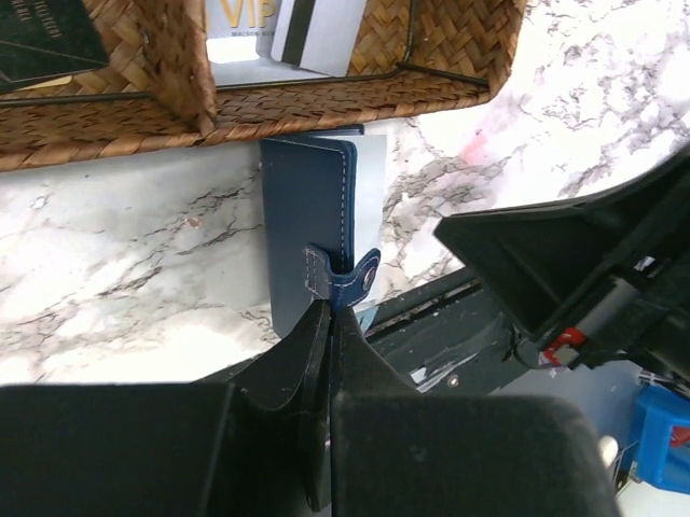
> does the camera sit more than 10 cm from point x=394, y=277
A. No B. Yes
B.
